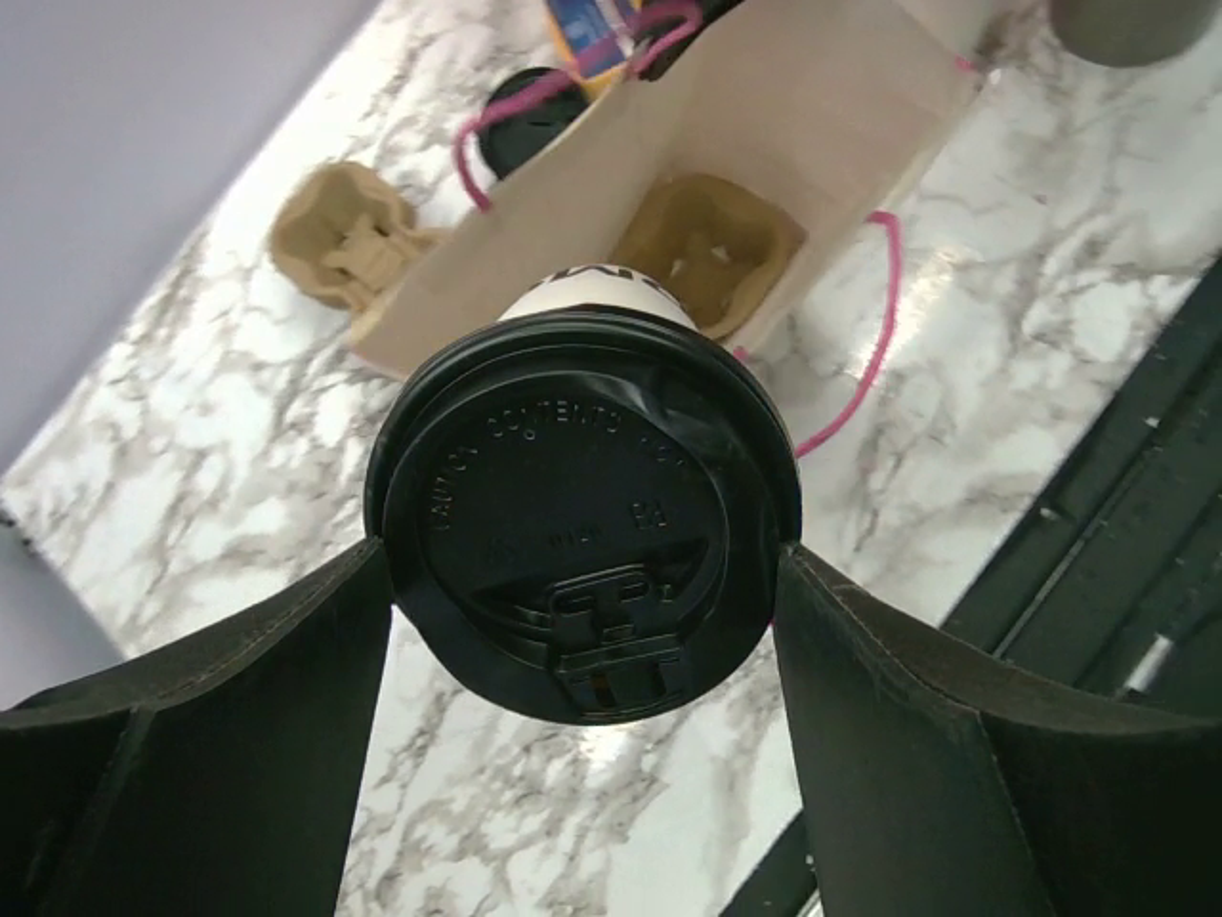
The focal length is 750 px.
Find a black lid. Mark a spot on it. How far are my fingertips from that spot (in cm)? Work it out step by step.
Where the fingertips would meet: pixel (583, 562), depth ~ 14.9 cm
Black lid: pixel (583, 505), depth ~ 14.0 cm
Ahead = object depth - fingertip depth = 14.0 - 14.9 = -0.9 cm
Right of the fingertips ~ 0.0 cm
Down from the fingertips ~ -1.2 cm
Total distance = sqrt(ahead**2 + right**2 + down**2) = sqrt((-0.9)**2 + 0.0**2 + (-1.2)**2) = 1.5 cm
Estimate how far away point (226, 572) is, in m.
0.605
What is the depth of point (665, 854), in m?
0.474
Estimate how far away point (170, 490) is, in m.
0.637
